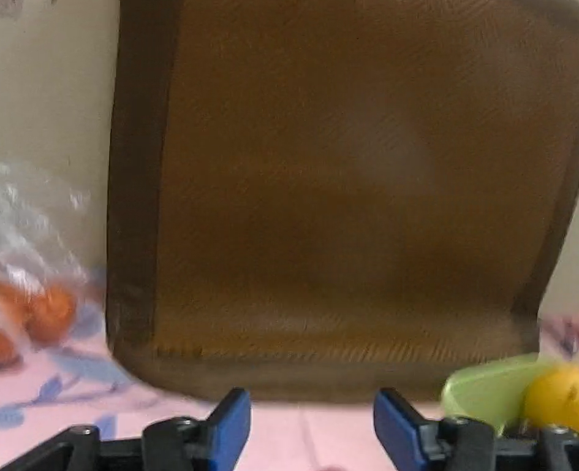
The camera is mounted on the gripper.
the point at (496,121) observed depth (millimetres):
312
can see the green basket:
Yes
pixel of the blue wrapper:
Can't see any blue wrapper
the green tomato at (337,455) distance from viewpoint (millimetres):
Not in this picture
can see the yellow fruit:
Yes
